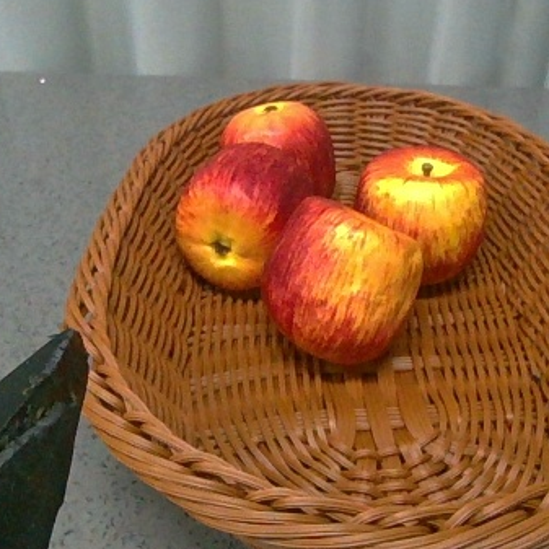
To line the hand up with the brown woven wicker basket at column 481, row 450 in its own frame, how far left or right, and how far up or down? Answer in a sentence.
You'd move 2.6 inches right and 5.5 inches down.

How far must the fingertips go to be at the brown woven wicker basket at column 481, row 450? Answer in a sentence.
The brown woven wicker basket is 7.1 inches away.

